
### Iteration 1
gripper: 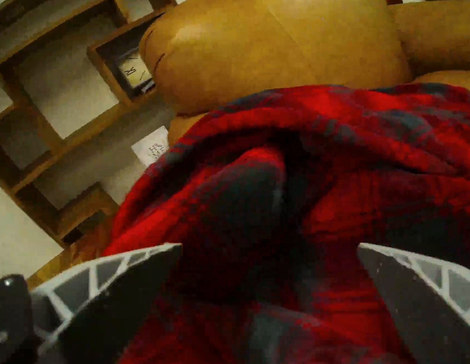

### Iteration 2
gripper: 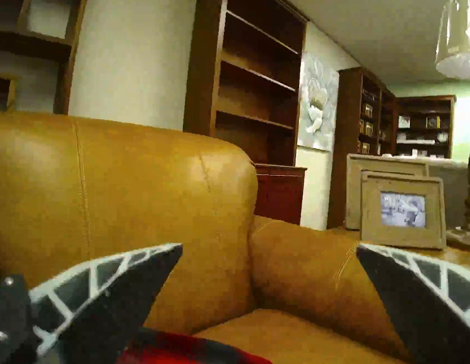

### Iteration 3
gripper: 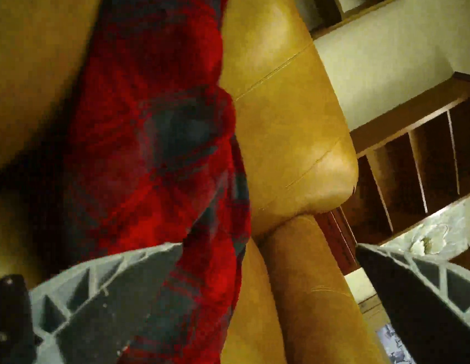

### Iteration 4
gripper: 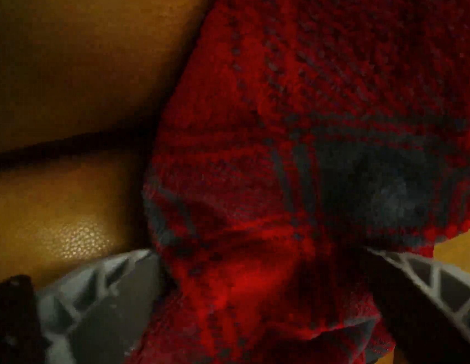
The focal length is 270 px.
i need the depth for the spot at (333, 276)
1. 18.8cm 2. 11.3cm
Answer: 2
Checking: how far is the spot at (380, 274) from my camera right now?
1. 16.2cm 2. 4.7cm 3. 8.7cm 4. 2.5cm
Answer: 3
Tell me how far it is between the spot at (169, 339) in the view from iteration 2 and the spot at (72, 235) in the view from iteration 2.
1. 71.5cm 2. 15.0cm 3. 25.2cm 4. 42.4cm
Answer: 3
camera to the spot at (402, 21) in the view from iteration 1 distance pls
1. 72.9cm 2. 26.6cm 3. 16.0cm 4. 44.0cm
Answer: 1
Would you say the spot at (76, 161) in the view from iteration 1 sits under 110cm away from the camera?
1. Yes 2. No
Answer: 2
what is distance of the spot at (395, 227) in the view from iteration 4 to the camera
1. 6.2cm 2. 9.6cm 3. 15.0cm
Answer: 2
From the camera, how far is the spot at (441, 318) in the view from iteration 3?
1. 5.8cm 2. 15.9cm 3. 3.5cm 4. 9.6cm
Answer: 1
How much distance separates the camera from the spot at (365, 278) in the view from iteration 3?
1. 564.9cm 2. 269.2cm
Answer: 2
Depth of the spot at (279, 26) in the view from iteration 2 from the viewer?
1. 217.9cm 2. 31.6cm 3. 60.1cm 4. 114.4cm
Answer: 1
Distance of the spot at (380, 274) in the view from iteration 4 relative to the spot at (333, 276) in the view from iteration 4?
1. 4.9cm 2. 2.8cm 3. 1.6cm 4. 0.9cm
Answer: 2
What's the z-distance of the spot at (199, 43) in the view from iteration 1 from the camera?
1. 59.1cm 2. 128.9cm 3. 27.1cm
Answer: 1
